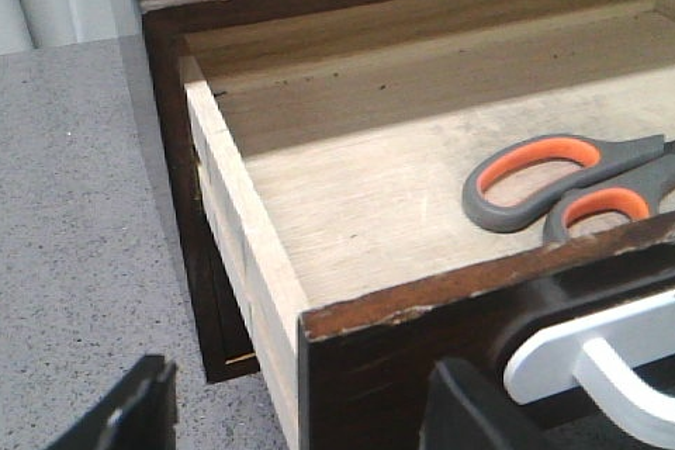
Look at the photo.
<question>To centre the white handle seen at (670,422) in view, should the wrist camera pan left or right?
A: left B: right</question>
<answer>B</answer>
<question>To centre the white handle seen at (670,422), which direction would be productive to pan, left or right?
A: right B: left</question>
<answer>A</answer>
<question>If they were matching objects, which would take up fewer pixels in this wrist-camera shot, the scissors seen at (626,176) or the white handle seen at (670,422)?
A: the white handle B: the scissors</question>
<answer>B</answer>
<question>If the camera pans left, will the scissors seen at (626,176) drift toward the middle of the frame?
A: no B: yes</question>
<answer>A</answer>
